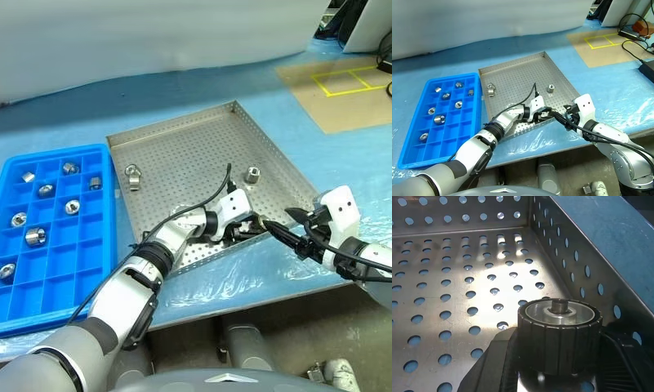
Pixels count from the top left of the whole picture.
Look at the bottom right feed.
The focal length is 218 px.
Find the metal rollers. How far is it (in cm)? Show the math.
Pixel: (559, 334)
Edges: (517, 334), (599, 339)
Apparent size = √((599 - 517)² + (339 - 334)²) = 82 px
Physical size ≈ 3.7 cm
Distance from the camera = focal length · physical size / apparent size = 218 · 3.7 / 82 = 9.8 cm
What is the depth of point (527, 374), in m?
0.11
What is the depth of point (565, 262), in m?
0.16
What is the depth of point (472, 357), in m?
0.12
